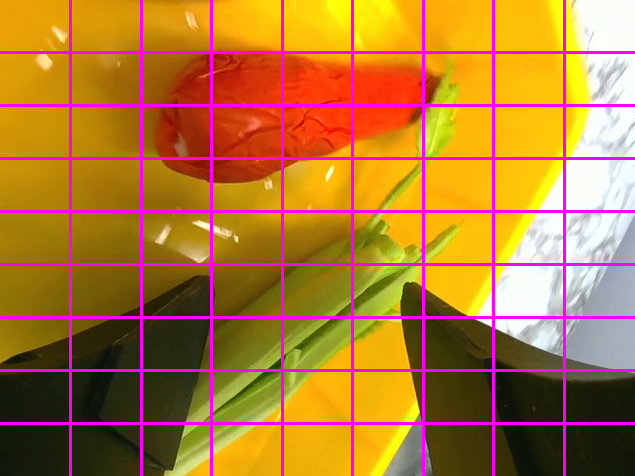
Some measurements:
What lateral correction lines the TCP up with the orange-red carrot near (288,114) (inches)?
It's 0.1 inches left.
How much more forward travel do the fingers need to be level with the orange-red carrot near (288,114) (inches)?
About 0.7 inches along the axis.
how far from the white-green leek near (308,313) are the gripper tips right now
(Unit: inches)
0.4 inches from the fingertips.
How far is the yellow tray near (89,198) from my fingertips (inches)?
Looks like 3.1 inches.
